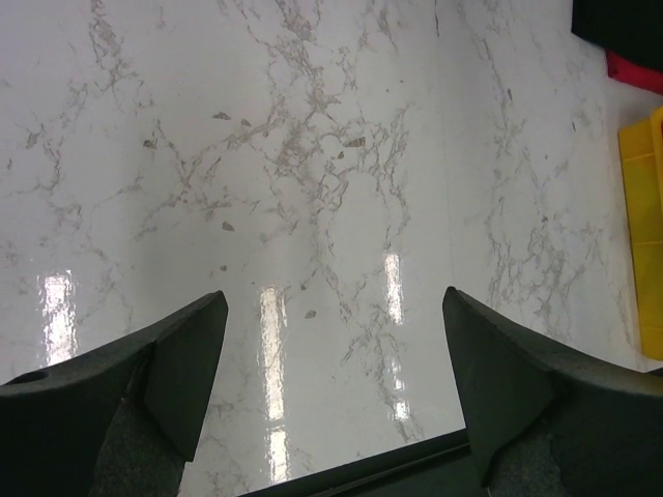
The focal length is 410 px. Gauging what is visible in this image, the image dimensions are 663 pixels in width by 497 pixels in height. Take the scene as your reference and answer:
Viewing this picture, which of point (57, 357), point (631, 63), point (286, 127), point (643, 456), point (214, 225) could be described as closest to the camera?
point (643, 456)

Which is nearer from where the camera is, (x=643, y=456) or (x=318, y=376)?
(x=643, y=456)

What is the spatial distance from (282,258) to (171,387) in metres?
0.25

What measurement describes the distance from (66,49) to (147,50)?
0.05 meters

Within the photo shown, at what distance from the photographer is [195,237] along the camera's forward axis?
1.045 ft

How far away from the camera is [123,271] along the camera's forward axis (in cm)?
29.4

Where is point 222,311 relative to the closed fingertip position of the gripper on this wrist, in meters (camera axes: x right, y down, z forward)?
(-0.039, 0.003, -0.006)

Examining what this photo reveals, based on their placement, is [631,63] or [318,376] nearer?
[318,376]

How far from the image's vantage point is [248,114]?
0.34 metres

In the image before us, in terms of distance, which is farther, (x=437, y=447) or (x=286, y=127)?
(x=437, y=447)

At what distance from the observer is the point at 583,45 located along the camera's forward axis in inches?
22.69

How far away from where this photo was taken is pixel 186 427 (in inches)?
4.34

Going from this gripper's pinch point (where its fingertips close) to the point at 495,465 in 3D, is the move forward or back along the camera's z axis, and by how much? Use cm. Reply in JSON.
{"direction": "back", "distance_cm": 4.9}

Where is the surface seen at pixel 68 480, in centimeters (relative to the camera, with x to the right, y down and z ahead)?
(-4.4, 3.8, 6.6)

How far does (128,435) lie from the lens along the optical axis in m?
0.08

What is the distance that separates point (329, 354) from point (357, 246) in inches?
4.04

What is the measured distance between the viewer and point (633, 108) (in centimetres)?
62.8

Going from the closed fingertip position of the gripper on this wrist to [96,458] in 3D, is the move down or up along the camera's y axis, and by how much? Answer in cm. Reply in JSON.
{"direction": "down", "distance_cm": 1.8}

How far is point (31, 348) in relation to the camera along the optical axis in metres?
0.27

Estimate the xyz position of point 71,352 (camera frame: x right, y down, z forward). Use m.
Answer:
(-0.183, 0.071, 0.277)

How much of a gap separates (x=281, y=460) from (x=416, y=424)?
143 millimetres

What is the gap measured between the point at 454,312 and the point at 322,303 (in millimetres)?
238

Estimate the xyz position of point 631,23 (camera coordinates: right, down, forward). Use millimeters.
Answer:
(426, -329, 583)

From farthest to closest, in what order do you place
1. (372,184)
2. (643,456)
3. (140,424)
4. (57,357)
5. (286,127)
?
(372,184), (286,127), (57,357), (140,424), (643,456)

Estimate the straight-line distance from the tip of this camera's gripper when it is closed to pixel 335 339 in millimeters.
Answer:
229

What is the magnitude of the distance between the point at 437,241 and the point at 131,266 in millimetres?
291

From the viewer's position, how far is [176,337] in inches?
4.06
